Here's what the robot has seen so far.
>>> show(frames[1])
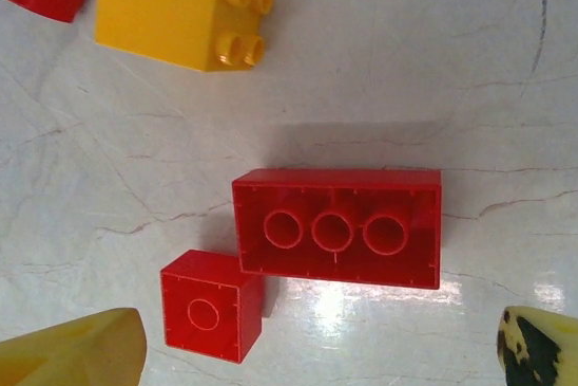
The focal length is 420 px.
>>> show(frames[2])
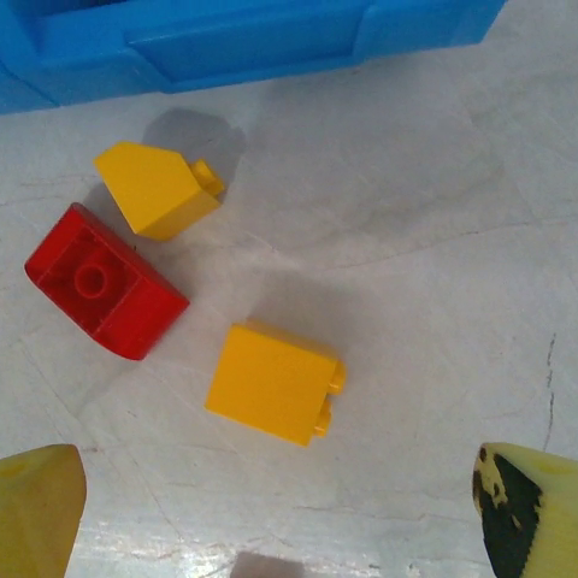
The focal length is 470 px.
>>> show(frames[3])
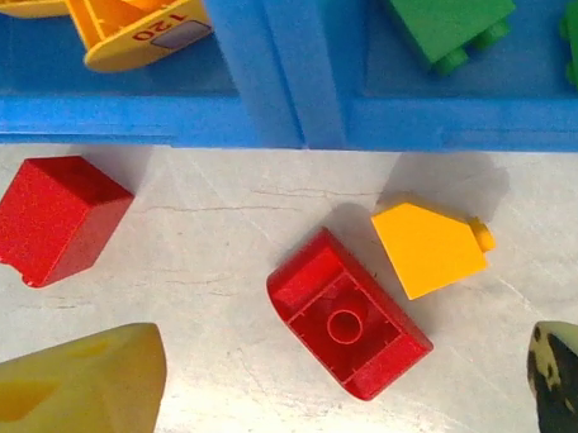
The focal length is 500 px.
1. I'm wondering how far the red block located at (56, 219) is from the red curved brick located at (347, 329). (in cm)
11.5 cm
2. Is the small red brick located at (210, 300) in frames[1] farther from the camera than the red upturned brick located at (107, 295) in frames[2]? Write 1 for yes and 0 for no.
0
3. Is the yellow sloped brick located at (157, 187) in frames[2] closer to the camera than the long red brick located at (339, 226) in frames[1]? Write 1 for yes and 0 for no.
0
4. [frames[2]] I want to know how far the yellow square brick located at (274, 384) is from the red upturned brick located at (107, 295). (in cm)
7.3 cm
